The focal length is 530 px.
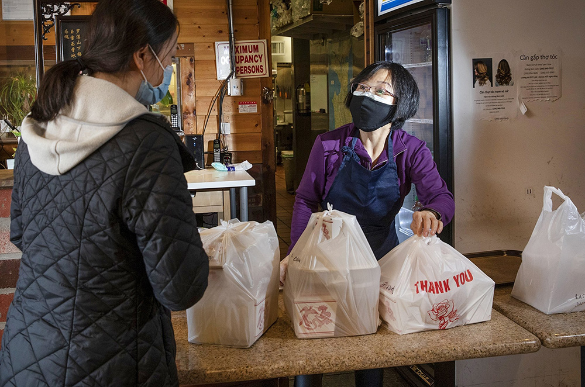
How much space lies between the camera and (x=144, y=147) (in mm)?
1054

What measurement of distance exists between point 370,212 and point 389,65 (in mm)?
612

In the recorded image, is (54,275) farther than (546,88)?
No

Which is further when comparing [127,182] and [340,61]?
[340,61]

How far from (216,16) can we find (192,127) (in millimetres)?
1220

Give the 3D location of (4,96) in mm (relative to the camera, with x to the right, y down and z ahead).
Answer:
(-2255, -762, 4113)

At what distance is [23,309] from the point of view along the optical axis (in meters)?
1.11

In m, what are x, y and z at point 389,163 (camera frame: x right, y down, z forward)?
(0.39, -0.12, 2.14)

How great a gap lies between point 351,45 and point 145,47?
503 centimetres

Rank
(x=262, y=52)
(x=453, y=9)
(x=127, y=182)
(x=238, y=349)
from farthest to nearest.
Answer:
(x=262, y=52) > (x=453, y=9) > (x=238, y=349) > (x=127, y=182)

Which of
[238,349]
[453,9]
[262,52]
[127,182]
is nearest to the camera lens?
[127,182]

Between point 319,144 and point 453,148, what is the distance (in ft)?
2.45

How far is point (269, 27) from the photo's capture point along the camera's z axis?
580 centimetres

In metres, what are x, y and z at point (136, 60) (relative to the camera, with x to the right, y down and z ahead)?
(-0.34, -0.29, 1.15)

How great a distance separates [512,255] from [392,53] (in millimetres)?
1446

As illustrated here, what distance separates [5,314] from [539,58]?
2738 millimetres

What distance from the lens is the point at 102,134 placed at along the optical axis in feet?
3.41

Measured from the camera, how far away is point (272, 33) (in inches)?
301

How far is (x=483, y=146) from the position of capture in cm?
256

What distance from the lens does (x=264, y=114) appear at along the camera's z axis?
19.3 ft

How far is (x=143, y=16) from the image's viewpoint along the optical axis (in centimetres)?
112

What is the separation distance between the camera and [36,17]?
314cm

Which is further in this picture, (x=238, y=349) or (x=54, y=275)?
(x=238, y=349)
